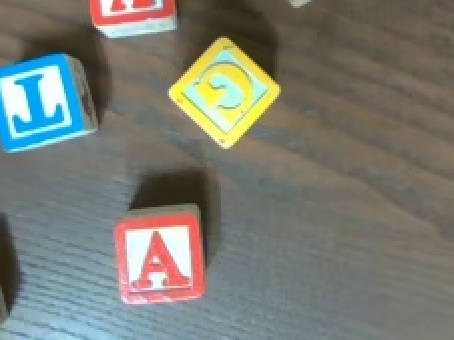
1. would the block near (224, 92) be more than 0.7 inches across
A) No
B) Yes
B) Yes
